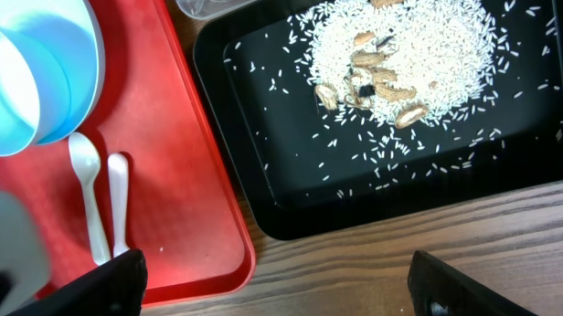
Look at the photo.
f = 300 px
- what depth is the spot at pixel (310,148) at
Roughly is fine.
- Approximately 10 inches
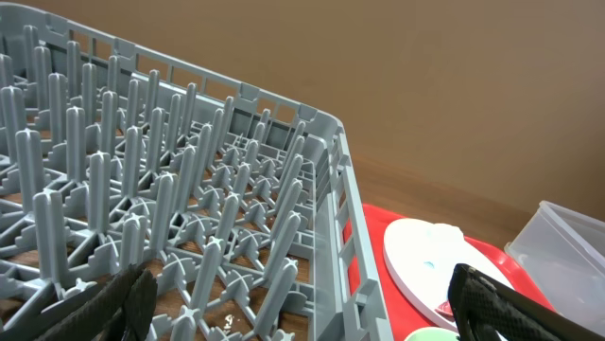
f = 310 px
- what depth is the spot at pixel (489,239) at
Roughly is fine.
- Approximately 21 inches
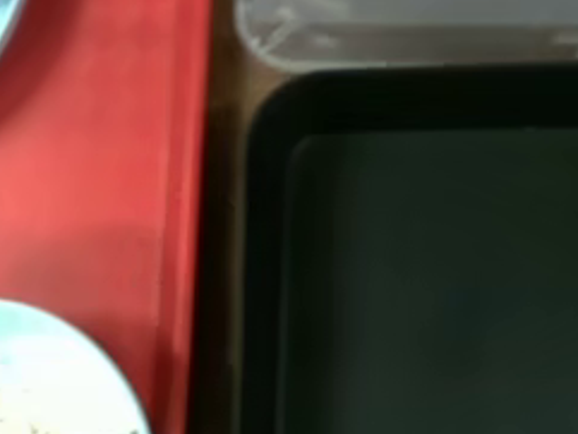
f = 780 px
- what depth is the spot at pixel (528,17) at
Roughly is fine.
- Approximately 11 inches
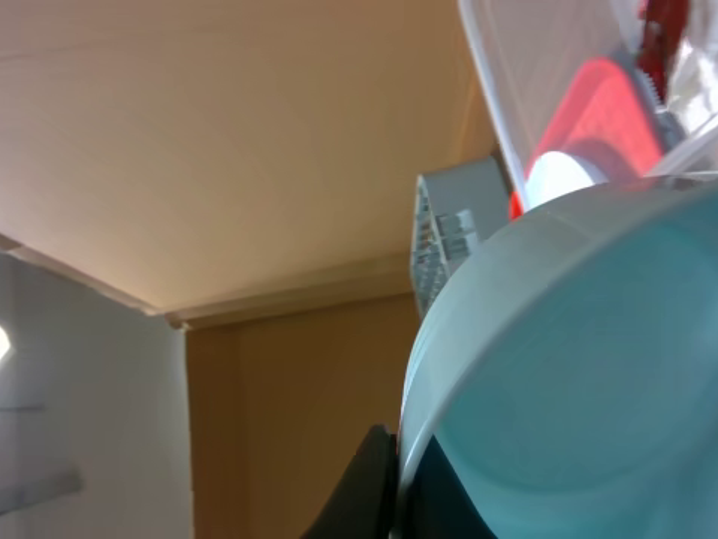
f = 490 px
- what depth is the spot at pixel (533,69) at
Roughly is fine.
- Approximately 17 inches
